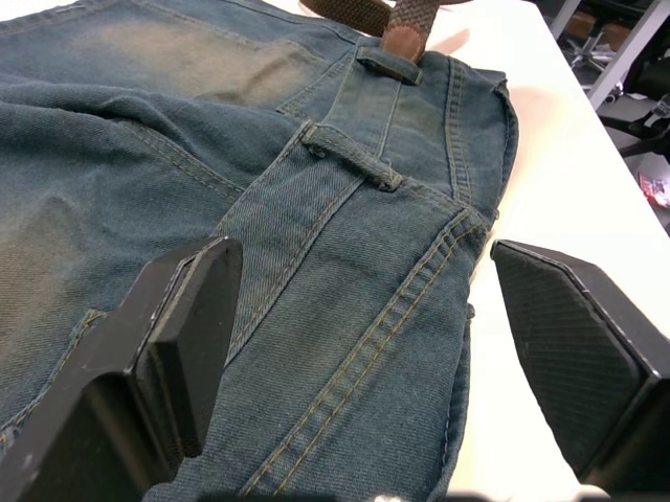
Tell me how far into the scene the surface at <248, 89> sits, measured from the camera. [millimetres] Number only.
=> 314
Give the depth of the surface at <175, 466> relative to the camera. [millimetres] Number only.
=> 70
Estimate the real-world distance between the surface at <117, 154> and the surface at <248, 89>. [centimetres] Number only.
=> 11.9
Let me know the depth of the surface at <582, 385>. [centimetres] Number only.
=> 6.9
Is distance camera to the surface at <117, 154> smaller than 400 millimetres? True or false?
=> true
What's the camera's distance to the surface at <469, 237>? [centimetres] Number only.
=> 23.9
